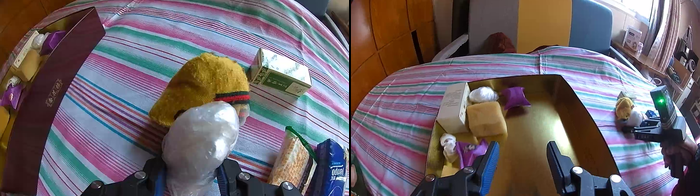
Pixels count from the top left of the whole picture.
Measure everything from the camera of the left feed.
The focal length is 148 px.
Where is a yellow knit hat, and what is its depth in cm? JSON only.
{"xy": [202, 82], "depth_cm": 9.4}
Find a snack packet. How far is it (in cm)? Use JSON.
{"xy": [292, 159], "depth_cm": 9.2}
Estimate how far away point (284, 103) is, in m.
0.144
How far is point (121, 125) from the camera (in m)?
0.126
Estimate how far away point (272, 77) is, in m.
0.136
